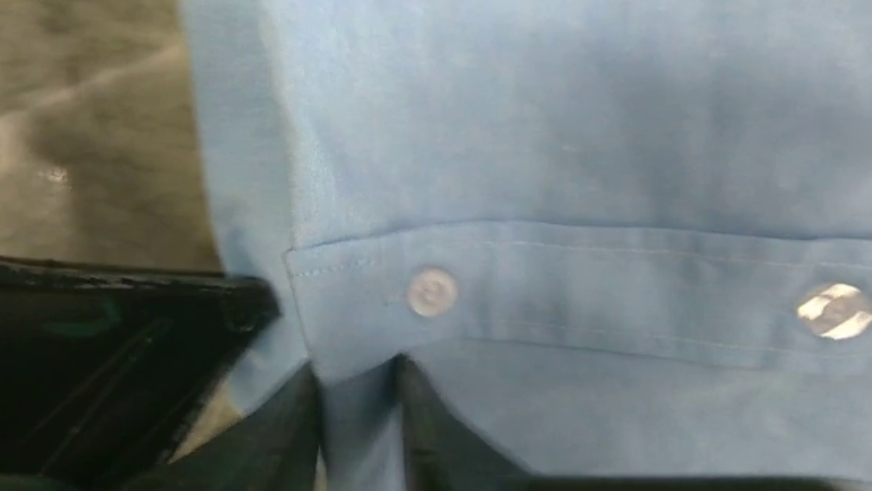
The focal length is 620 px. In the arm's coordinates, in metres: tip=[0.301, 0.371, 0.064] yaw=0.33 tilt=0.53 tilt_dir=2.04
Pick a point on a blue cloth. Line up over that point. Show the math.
Blue cloth: pixel (601, 121)
Where the gripper would land: (360, 374)
Error right in the image ≈ 0.052 m
Error up in the image ≈ 0.058 m
Image right, in the arm's axes = (cos(yaw), sin(yaw)) = (cos(0.33), sin(0.33)) = (0.946, 0.324)
Image up, in the arm's axes = (-sin(yaw), cos(yaw)) = (-0.324, 0.946)
Move = error right * image right + error up * image up = 0.052 * (0.946, 0.324) + 0.058 * (-0.324, 0.946) = (0.030, 0.072) m
Target = tip + move = (0.301, 0.371) + (0.030, 0.072) = (0.331, 0.443) m
Distance to move = sqrt(0.030^2 + 0.072^2) = 0.078 m
Lined up before the move (within 0.02 m)? 0.078 >= 0.02, so no
